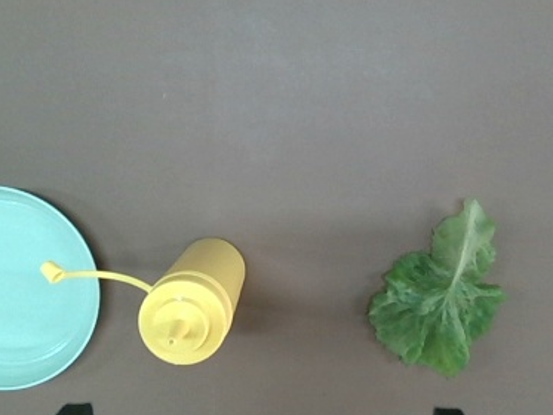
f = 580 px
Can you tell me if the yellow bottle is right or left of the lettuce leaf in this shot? left
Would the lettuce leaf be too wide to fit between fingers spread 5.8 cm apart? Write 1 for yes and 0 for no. 1
